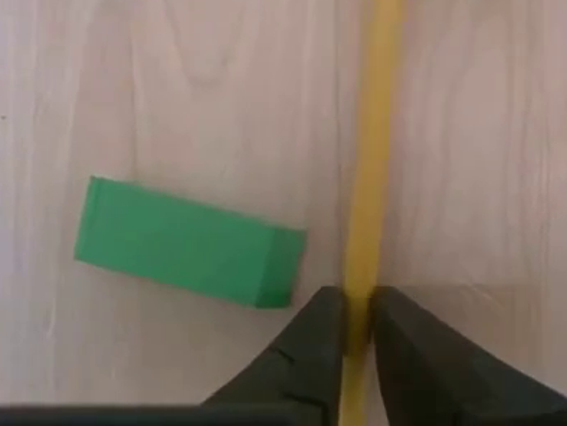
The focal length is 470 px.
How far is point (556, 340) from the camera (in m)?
0.10
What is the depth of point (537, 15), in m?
0.10
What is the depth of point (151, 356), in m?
0.11
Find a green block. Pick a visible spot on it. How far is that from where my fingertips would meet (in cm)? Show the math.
Where the fingertips would meet: pixel (365, 310), depth ~ 10.9 cm
Green block: pixel (207, 249), depth ~ 9.9 cm
Forward = object depth - fingertip depth = 9.9 - 10.9 = -1.0 cm
Right of the fingertips ~ -3.4 cm
Down from the fingertips ~ -1.5 cm
Total distance = sqrt(forward**2 + right**2 + down**2) = sqrt((-1.0)**2 + (-3.4)**2 + (-1.5)**2) = 3.8 cm
